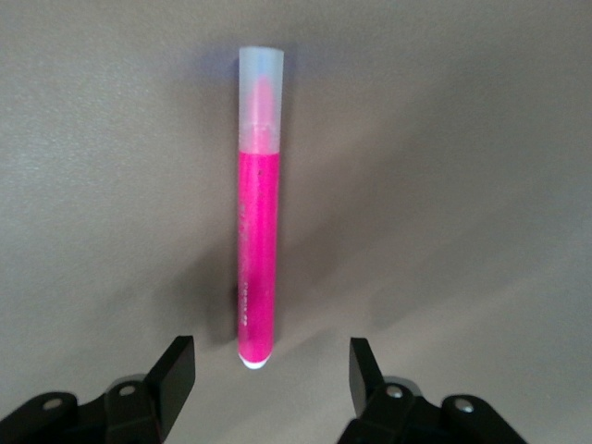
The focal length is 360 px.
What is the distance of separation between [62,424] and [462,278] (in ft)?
0.535

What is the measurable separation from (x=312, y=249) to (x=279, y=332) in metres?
0.045

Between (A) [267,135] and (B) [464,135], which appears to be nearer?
(A) [267,135]

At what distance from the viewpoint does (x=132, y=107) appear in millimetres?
128

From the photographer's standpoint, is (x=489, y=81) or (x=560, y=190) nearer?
(x=489, y=81)

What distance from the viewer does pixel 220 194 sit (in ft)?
0.469

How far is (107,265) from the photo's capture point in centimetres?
14.7

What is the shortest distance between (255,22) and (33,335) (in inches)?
6.23

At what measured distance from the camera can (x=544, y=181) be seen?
158 millimetres

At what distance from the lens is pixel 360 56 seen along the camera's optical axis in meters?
0.132

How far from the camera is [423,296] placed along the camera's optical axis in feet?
0.561

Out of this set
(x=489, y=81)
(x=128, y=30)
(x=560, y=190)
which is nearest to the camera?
(x=128, y=30)

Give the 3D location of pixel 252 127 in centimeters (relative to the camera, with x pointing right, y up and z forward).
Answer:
(-1.6, 3.4, 12.5)

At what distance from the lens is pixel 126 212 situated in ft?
0.462

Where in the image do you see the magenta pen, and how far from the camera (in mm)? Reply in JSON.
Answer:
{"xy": [256, 250], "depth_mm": 139}

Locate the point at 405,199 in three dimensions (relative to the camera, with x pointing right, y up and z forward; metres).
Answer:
(0.046, 0.010, 0.153)

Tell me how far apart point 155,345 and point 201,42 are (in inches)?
5.09

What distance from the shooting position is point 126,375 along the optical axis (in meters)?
0.167
